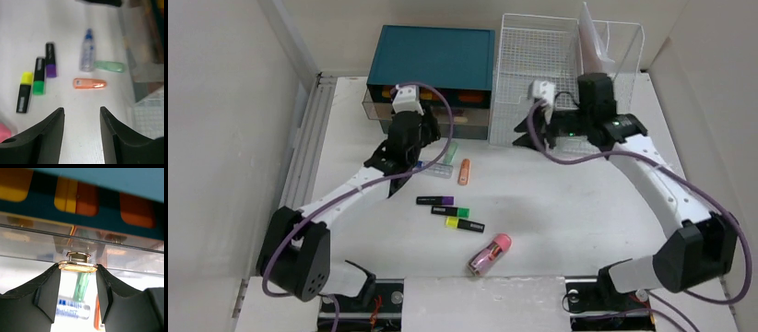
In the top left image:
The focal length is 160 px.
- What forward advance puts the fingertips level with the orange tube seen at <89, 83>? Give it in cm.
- Around 19 cm forward.
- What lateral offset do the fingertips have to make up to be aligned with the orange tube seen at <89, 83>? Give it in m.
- 0.01 m to the right, approximately.
